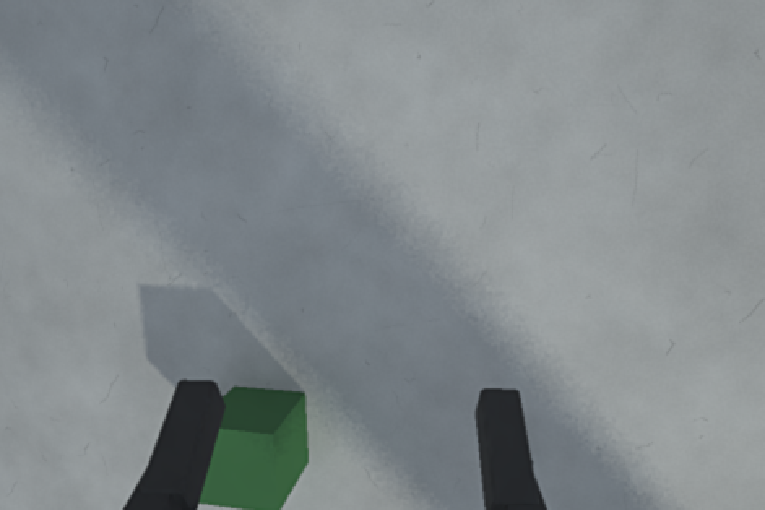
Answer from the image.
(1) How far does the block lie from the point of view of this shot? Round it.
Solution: 8 in
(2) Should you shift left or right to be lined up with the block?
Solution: left
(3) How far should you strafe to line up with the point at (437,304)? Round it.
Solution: 1 in to the right
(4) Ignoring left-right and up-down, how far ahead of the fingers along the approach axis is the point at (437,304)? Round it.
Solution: 3 in
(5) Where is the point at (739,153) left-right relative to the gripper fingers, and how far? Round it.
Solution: 5 in to the right
